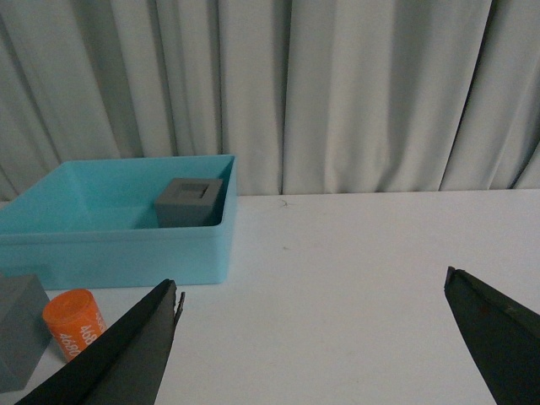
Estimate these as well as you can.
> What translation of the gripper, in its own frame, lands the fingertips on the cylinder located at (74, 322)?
Left 20.2 centimeters; down 19.5 centimeters; forward 15.1 centimeters.
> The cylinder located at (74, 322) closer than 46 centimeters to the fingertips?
Yep.
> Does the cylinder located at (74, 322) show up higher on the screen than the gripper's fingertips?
Nope.
